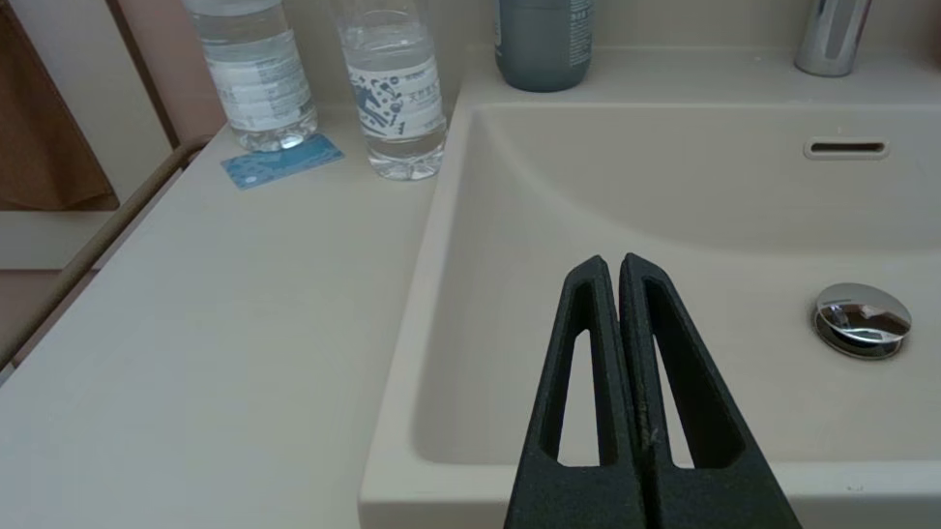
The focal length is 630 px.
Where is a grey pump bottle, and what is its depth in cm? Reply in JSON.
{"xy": [559, 32], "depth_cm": 44.6}
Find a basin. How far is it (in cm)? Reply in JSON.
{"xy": [705, 153], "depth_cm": 47.8}
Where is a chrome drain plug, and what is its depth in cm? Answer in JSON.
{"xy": [860, 317], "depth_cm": 44.9}
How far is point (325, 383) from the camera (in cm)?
32.8
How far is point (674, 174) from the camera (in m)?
0.484
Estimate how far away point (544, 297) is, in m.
0.428
